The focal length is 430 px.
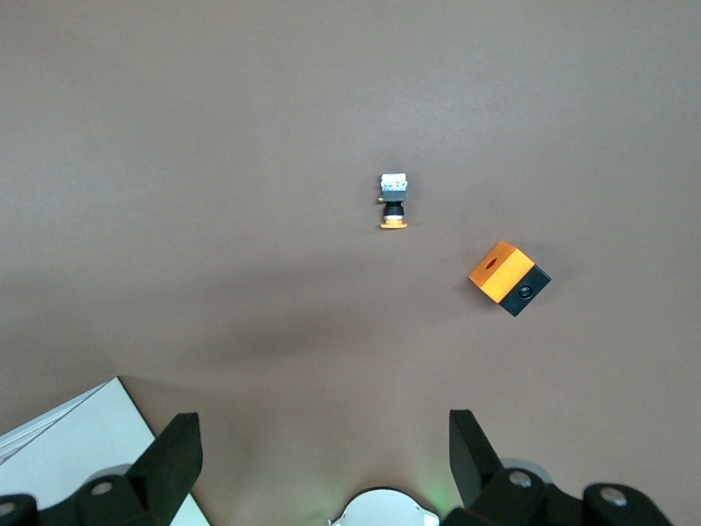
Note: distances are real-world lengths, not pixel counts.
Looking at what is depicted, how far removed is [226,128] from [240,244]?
6.67 inches

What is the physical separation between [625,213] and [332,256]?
429 mm

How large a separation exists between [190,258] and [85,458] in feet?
0.989

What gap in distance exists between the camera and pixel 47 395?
70.4 centimetres

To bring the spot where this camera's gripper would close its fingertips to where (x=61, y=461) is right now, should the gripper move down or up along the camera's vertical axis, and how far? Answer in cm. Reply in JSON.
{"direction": "down", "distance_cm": 18.5}

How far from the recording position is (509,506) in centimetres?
9.5

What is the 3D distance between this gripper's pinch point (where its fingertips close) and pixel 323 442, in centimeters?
58.5

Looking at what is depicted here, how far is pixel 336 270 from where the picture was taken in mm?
641

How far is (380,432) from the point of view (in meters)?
0.691

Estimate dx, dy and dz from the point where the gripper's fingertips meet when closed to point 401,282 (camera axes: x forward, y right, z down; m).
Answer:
(0.476, 0.083, -0.034)

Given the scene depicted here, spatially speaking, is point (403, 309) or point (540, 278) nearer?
point (540, 278)

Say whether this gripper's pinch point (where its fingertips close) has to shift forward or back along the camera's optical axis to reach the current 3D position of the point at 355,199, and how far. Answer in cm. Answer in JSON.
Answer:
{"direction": "forward", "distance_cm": 45.5}

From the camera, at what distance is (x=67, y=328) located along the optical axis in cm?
68.0

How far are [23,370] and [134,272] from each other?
268 mm

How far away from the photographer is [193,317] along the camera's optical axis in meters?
0.666

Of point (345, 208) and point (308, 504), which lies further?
point (308, 504)

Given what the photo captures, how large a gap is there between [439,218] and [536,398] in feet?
1.072

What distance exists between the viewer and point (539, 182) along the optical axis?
60.2 centimetres

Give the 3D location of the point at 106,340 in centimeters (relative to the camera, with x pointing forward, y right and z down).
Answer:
(68.0, -39.8, 12.2)

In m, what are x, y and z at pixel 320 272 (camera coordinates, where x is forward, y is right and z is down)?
(0.643, -0.050, 0.011)

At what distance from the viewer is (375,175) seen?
0.611 m

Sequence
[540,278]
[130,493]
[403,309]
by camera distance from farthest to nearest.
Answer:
1. [403,309]
2. [540,278]
3. [130,493]

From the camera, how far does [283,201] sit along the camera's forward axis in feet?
2.049

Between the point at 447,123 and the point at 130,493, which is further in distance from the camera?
the point at 447,123

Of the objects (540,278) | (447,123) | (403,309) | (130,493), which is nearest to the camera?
(130,493)

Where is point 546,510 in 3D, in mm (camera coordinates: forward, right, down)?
(97, 45, 57)

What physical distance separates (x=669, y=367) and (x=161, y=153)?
0.834m
